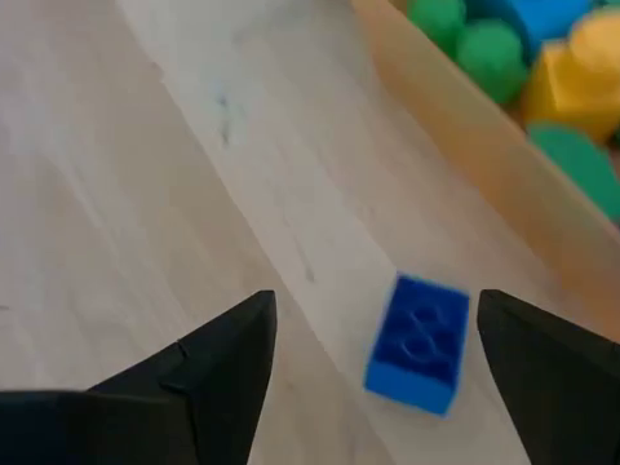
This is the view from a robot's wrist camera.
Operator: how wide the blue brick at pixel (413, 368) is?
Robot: 3.1cm
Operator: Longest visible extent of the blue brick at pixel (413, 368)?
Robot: 4.7cm
